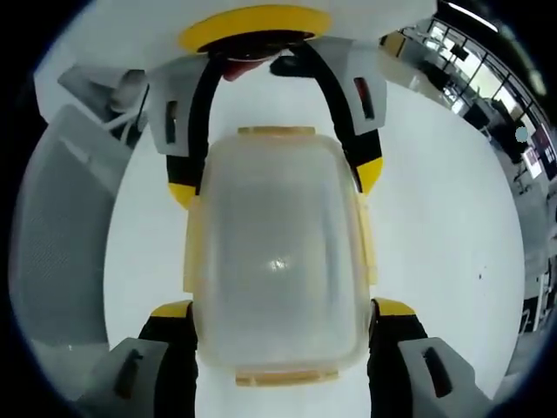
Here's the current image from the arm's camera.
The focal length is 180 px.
how far is the spot at 162,287 from the spot at 280,332 in real life
Measure in mm. -> 130
Measure how much further back the spot at 323,182 is relative to the spot at 357,78. Measure in mm. -> 117
how about the spot at 280,332, is it farther than 70 mm from the camera
True or false? -> True.
